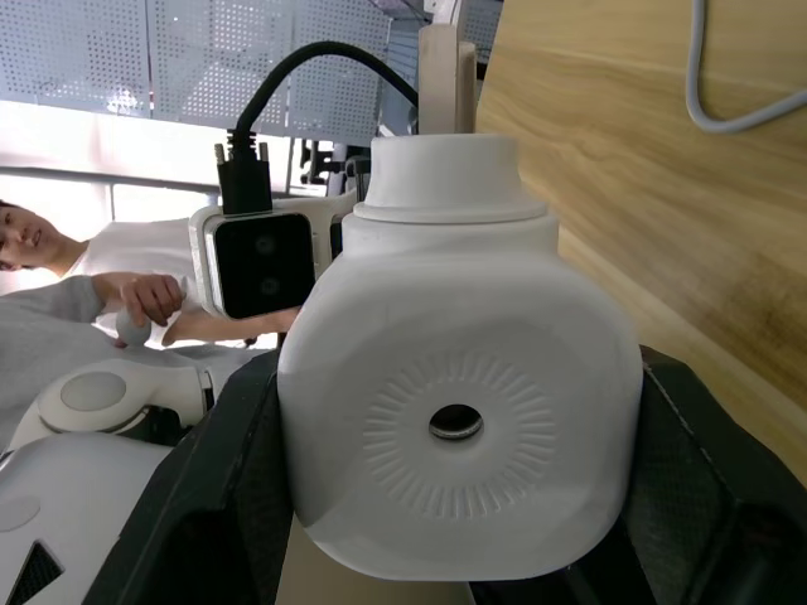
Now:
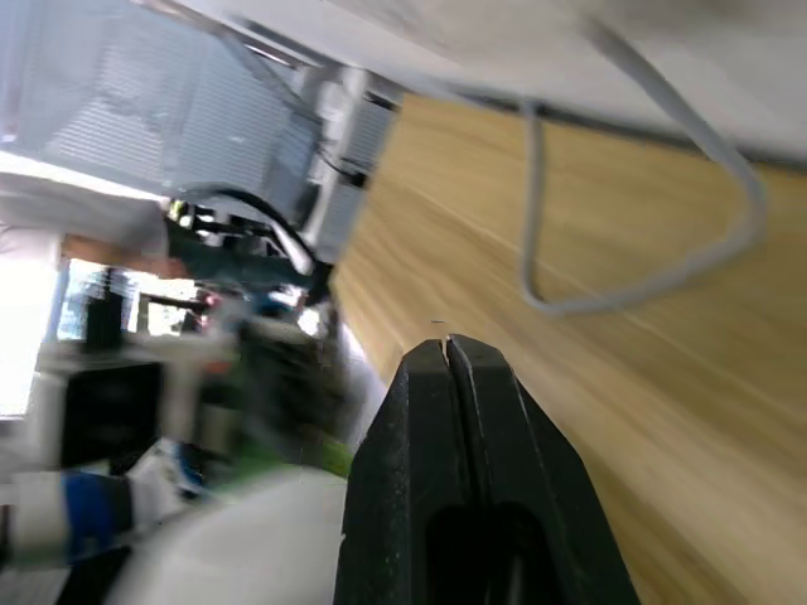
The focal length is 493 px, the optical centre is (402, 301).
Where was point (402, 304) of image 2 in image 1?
[543, 176]
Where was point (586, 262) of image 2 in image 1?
[780, 52]
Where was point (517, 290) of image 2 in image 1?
[683, 117]
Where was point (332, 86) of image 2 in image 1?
out of view
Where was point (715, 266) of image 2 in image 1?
out of view
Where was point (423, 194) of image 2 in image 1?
[552, 52]
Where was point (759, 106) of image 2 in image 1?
out of view
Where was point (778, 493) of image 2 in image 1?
out of view
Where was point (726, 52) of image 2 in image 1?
out of view
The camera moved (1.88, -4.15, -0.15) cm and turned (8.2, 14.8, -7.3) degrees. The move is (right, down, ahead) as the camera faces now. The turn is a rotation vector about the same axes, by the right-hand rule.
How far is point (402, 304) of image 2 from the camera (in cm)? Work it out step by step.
In image 1: (543, 176)
Lens distortion: small
Without the rotation = (543, 176) rotated by (-8.2, -14.8, 7.3) degrees = (420, 262)
Shift in y = 262 - 304 = -42 px
Pixels from centre = 262 - 301 = -39 px
Depth = (focal length · move down - pixels from centre · move ahead) / shift = (493 · (-4.15) - (-39) · (-0.15)) / (-42) = (-2045.95 - 5.85) / (-42) = -2051.8 / (-42) = 48.9 cm
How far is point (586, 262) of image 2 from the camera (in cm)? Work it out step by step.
In image 1: (780, 52)
Lens distortion: too large to triangulate
Depth ≈ 29.4 cm
